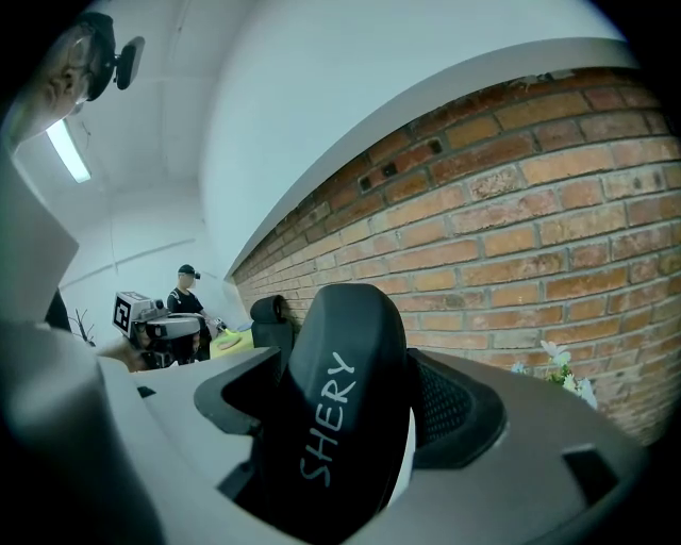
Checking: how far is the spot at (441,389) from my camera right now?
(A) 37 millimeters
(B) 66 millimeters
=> (B)
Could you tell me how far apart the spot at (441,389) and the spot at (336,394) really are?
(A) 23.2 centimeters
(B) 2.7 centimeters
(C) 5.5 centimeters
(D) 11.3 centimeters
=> (C)
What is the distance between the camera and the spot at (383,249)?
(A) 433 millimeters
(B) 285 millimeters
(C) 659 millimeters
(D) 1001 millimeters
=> (A)
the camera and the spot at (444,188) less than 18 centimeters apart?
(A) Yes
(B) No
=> (B)
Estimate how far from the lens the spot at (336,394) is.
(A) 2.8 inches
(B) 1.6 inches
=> (A)
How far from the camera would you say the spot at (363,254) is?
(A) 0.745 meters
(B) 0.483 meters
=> (B)
